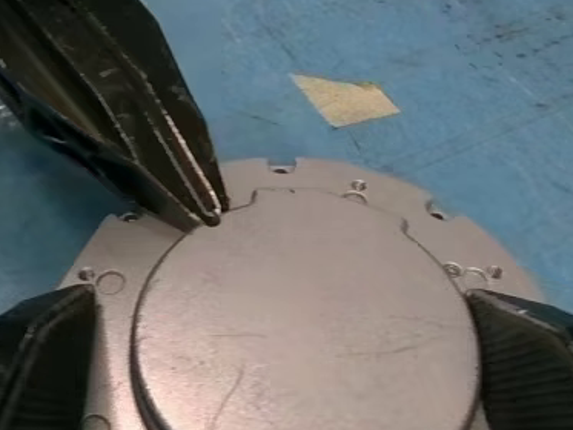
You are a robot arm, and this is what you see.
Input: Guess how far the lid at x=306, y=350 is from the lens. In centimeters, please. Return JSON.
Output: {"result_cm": 9.2}
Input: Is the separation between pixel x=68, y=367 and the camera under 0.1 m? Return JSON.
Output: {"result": true}
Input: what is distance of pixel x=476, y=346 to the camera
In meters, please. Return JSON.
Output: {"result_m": 0.096}
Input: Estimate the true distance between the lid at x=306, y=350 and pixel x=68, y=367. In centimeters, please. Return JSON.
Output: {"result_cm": 3.5}
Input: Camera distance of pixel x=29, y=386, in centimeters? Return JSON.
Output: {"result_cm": 6.8}
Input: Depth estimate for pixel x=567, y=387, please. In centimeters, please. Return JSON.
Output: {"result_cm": 7.7}
